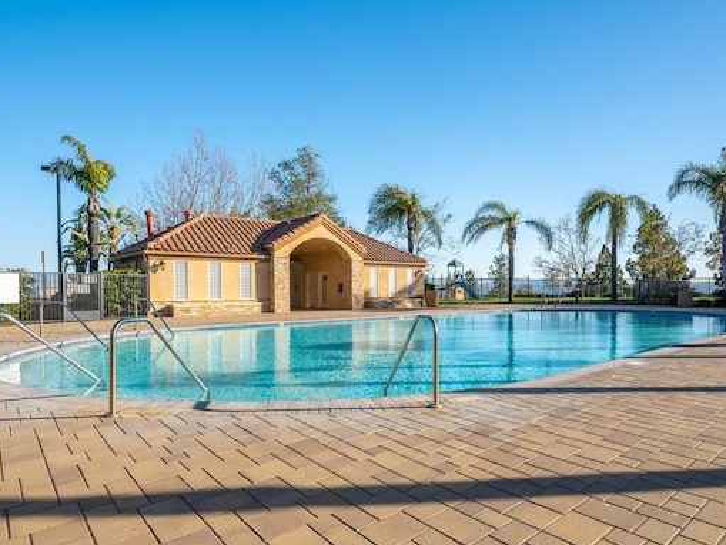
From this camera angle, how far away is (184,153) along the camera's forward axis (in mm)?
32616

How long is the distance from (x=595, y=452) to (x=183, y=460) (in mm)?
3071

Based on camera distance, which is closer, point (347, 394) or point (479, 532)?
point (479, 532)

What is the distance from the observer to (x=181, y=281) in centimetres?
2078

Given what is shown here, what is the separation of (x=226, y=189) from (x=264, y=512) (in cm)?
3357

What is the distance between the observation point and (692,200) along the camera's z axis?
24.5 metres

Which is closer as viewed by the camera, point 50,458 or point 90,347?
point 50,458

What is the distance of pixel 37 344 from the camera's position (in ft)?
36.0

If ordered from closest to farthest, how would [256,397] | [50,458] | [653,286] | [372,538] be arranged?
1. [372,538]
2. [50,458]
3. [256,397]
4. [653,286]

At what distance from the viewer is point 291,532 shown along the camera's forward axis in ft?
7.88

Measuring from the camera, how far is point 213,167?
110ft

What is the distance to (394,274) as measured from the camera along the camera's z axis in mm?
27320

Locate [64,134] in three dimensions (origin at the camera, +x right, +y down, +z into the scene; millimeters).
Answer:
(-13243, -6075, 21913)

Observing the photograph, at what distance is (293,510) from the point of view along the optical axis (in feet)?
8.67

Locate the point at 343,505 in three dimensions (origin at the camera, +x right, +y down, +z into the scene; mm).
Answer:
(-115, 1349, 2693)

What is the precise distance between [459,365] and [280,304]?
14.0 meters

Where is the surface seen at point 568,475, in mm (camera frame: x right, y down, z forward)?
(1370, 1357, 3081)

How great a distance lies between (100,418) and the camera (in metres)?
4.58

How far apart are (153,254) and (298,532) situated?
19536 millimetres

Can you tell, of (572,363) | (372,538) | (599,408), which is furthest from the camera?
(572,363)

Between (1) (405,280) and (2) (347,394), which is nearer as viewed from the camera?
(2) (347,394)

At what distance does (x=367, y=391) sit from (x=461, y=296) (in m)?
29.5

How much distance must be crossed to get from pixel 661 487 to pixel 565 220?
35616mm
